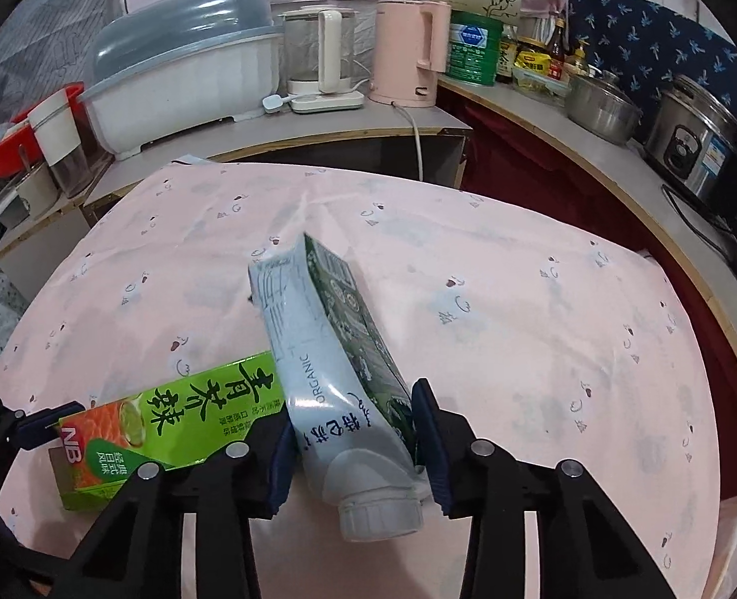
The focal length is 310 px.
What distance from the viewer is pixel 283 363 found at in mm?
107

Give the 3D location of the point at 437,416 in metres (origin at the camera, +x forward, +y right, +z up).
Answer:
(0.094, 0.022, -0.038)

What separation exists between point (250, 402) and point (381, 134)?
46.6cm

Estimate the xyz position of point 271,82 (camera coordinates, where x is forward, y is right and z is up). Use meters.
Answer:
(0.453, -0.175, 0.405)

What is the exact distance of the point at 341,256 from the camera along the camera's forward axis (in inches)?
8.35

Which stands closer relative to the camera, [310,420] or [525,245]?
[310,420]

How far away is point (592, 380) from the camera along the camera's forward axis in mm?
153

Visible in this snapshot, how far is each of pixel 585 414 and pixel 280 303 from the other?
0.18 meters

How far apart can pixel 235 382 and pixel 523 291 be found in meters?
0.19

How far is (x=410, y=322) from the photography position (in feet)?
0.58

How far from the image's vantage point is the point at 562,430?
5.33 inches

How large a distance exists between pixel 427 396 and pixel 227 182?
0.964 ft

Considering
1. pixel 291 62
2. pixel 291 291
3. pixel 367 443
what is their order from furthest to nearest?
pixel 291 62 > pixel 291 291 > pixel 367 443

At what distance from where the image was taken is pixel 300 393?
0.10 m

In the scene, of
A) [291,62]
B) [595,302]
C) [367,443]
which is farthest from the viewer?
[291,62]

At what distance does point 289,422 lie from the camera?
3.77 inches

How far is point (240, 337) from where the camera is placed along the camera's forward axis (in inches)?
6.62

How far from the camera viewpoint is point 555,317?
0.600 feet

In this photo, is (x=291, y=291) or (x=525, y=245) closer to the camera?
(x=291, y=291)

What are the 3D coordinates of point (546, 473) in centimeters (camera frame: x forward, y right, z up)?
(6.9, 5.2, -5.0)

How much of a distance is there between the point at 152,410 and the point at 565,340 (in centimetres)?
23.9

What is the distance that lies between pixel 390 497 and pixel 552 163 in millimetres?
527

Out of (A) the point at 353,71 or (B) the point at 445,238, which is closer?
(B) the point at 445,238
